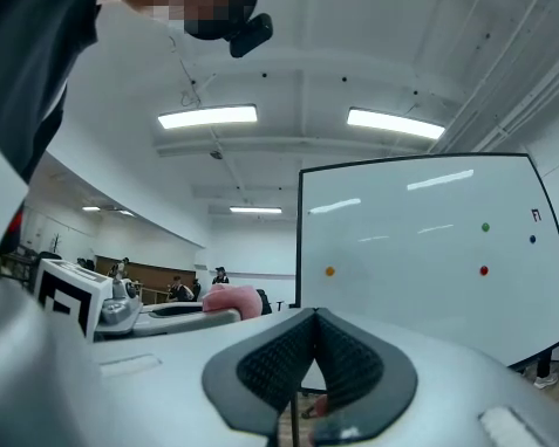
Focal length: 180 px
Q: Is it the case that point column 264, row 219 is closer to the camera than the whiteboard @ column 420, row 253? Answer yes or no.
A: No.
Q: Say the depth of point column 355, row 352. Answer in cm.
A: I'd say 6.4 cm.
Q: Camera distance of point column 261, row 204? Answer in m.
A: It's about 4.351 m away.
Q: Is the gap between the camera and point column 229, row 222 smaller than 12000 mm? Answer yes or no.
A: Yes.
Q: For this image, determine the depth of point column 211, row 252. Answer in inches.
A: Looks like 191.6 in.
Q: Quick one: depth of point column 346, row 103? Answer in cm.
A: 199.9 cm.
